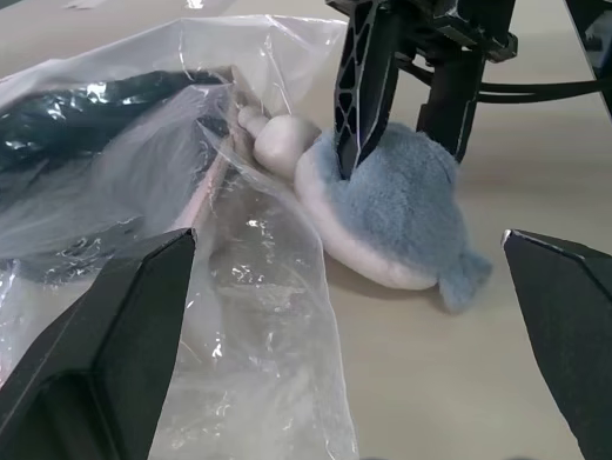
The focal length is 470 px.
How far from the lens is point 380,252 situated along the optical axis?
0.647 ft

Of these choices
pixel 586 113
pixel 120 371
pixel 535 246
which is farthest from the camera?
pixel 586 113

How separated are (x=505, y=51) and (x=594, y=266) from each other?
0.15 meters

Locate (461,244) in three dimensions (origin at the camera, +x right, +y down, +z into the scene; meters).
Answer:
(0.068, 0.006, 0.202)

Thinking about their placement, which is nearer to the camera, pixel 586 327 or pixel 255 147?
pixel 586 327

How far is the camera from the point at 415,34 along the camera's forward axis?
0.19m

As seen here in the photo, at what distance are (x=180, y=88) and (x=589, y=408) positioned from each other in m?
0.23

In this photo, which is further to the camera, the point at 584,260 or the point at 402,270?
the point at 402,270

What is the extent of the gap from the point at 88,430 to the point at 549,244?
84mm

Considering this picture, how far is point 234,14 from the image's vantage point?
1.674ft

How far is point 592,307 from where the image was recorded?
0.07 meters

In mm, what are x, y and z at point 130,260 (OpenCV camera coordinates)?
(-30, 5, 79)

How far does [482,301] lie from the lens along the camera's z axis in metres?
0.20

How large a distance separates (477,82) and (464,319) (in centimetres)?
10.5

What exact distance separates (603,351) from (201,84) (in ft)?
0.75

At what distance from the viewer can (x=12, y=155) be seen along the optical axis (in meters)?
0.22

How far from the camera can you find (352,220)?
7.81 inches

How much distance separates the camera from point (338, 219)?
0.20m

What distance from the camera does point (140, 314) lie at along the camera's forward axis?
7.1 centimetres

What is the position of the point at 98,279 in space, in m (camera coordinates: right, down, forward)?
(-0.033, 0.008, 0.075)

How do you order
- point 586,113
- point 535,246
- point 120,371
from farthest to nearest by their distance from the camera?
point 586,113
point 535,246
point 120,371

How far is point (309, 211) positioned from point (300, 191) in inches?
0.42

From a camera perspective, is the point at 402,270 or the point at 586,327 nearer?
the point at 586,327
